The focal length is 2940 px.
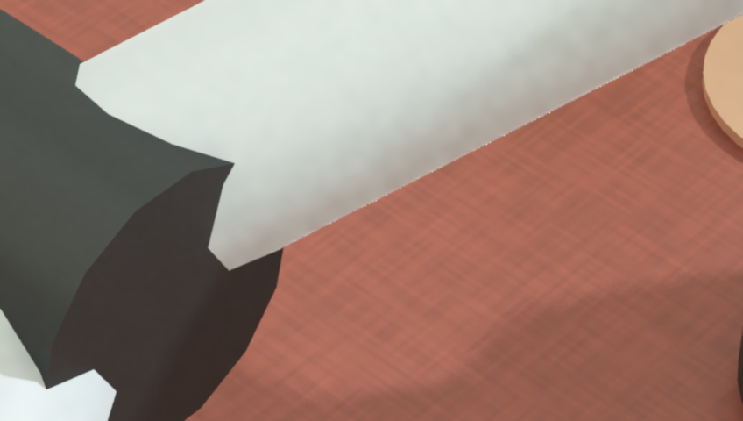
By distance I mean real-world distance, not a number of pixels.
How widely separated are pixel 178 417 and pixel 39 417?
0.186ft

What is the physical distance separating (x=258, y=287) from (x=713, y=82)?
0.337 meters

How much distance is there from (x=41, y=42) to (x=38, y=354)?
3.25 inches

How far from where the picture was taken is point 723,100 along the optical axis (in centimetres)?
97.1

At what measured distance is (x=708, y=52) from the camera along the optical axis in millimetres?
989

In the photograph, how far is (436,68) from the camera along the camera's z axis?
64.2 cm

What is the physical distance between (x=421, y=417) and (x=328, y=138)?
24.4cm

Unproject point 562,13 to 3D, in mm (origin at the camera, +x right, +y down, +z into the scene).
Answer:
(42, -43, 642)

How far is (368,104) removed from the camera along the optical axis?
64.3 cm

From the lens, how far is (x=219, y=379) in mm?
683

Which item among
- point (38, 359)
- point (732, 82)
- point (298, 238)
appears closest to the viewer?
point (38, 359)

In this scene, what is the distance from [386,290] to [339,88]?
27.6 centimetres

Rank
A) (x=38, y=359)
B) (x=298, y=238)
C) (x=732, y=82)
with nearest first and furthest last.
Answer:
(x=38, y=359) → (x=298, y=238) → (x=732, y=82)

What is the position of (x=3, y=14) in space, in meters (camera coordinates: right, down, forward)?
(-0.085, -0.045, 0.680)

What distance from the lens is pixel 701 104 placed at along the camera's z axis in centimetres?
97.7

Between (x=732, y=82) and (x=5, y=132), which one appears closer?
(x=5, y=132)

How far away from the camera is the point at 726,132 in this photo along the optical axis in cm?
96.5

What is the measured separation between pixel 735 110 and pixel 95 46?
8.54 inches

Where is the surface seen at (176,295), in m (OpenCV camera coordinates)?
(-0.043, 0.019, 0.651)

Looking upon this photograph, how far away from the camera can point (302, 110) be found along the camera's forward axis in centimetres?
64.2

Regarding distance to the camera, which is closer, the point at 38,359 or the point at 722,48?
the point at 38,359

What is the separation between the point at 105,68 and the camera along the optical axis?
25.80 inches
